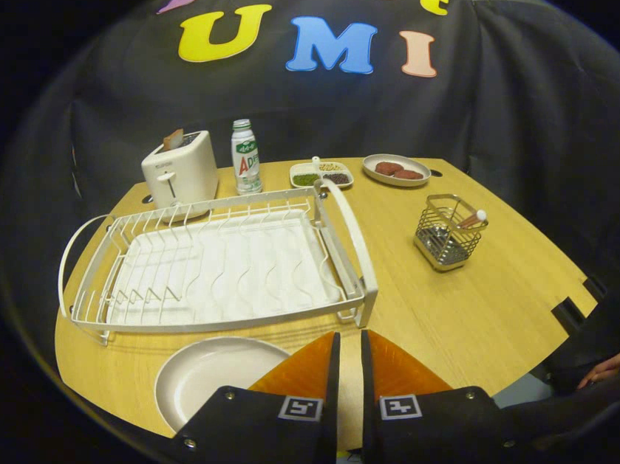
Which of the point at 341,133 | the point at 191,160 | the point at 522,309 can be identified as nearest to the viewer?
the point at 522,309

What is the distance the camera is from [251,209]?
471 mm

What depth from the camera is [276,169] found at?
2.218 feet

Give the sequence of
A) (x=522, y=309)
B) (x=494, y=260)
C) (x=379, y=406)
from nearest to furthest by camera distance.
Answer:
1. (x=379, y=406)
2. (x=522, y=309)
3. (x=494, y=260)

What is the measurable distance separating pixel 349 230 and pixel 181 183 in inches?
14.05

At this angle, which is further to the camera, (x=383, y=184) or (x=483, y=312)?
(x=383, y=184)

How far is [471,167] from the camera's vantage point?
0.97 metres

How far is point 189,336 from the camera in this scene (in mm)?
242

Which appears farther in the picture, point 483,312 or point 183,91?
point 183,91

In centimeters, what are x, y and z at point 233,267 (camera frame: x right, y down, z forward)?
(-11.5, 5.8, 34.3)

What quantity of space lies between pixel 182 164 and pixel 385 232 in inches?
15.73

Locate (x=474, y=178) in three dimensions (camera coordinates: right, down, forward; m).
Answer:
(0.790, -0.318, 0.960)

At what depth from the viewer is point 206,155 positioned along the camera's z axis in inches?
18.96

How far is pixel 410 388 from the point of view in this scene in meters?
0.07

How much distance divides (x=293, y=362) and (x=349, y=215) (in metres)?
0.16

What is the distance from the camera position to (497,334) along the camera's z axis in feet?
0.69

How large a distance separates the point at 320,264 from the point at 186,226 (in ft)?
0.91

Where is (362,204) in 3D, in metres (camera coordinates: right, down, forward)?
(0.109, -0.067, 0.498)

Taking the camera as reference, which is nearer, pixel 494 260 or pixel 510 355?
pixel 510 355

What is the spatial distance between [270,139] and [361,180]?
421 mm

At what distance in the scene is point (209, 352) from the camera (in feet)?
0.69

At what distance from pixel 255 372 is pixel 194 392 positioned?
77mm

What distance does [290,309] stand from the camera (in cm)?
27.7
